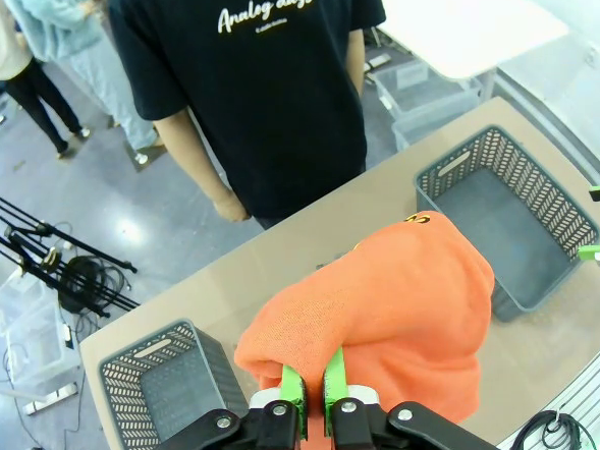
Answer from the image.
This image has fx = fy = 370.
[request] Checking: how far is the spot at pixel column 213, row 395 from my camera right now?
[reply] 62.2 centimetres or so.
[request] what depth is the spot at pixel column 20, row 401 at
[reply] 160.2 centimetres from the camera.
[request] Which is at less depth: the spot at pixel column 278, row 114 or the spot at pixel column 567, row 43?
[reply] The spot at pixel column 278, row 114 is in front.
